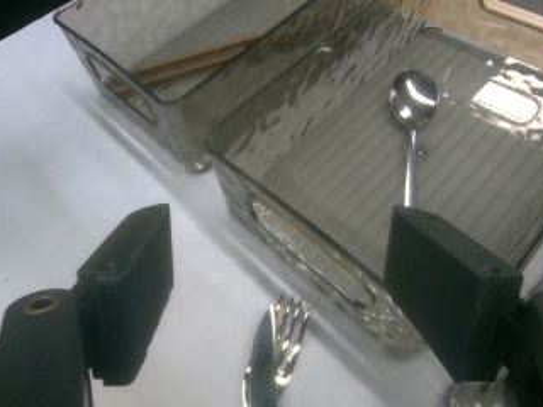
<question>Along the viewing direction, how far away is pixel (x=284, y=216) (m)? Tell me briefly.</question>
<answer>Around 0.182 m.</answer>
<question>How far do you reckon pixel (x=475, y=333) is from pixel (x=284, y=216) (m)? Tell me briefly.</question>
<answer>Estimated: 0.115 m.</answer>
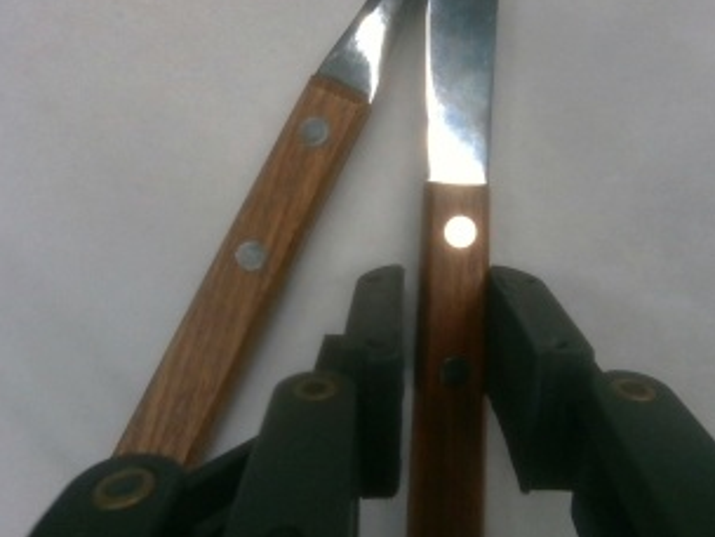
<question>Along the viewing direction, how far away is pixel (x=589, y=474) (m)? Tell me briefly.</question>
<answer>Around 0.061 m.</answer>
<question>How far do you reckon pixel (x=382, y=142) is from pixel (x=69, y=69) (m)? Tell me briefly.</question>
<answer>Estimated: 0.072 m.</answer>
